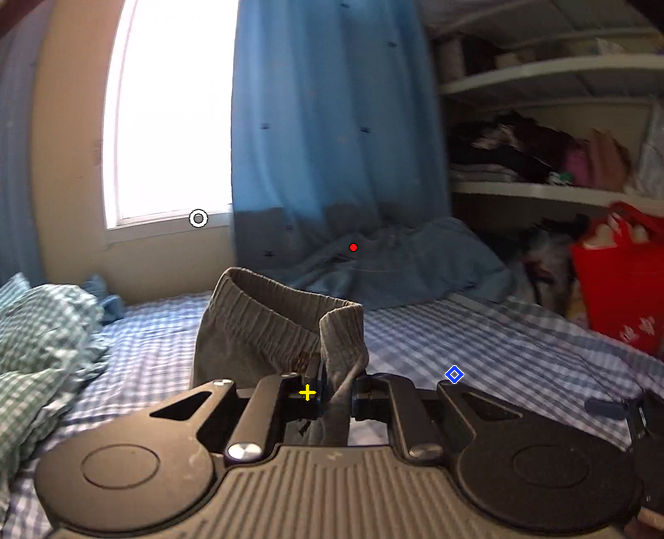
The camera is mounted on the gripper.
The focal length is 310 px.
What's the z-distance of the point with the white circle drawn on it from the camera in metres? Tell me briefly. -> 1.050 m.
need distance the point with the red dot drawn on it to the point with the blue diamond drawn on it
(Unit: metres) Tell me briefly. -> roughly 0.752 m
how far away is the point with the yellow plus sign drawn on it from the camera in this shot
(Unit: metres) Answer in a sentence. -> It's about 0.100 m away.
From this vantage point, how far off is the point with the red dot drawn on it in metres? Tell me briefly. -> Maybe 1.226 m.
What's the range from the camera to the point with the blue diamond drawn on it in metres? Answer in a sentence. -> That's 0.575 m.
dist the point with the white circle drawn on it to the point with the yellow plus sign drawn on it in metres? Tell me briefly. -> About 1.114 m, straight-line.
